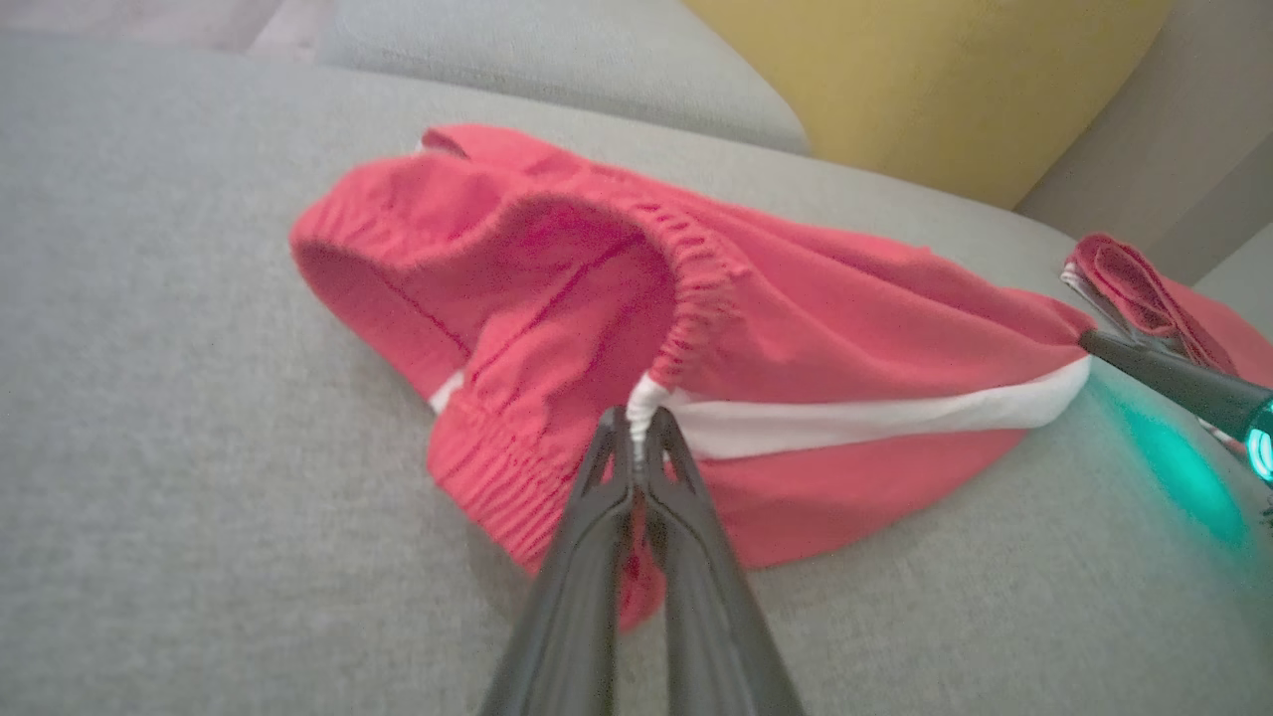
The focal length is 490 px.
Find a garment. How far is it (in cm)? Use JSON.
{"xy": [798, 381], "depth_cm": 14.2}
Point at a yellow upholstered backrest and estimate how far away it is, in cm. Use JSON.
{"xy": [943, 92], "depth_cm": 52.9}
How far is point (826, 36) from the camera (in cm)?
63.6
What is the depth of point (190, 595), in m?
0.096
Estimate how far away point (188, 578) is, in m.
0.097
